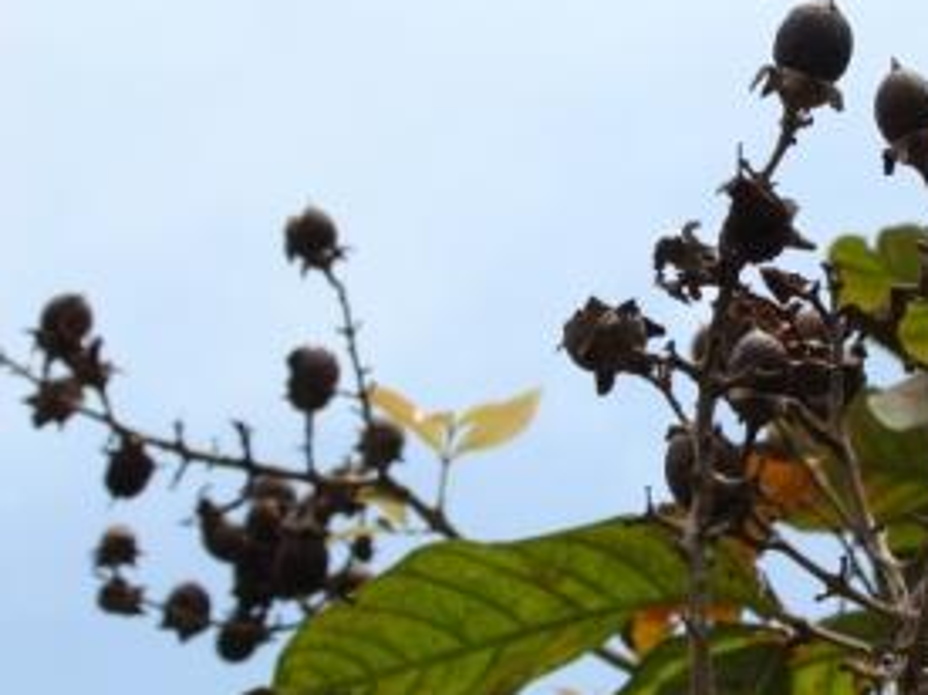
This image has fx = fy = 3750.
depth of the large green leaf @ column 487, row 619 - 1.171 meters.
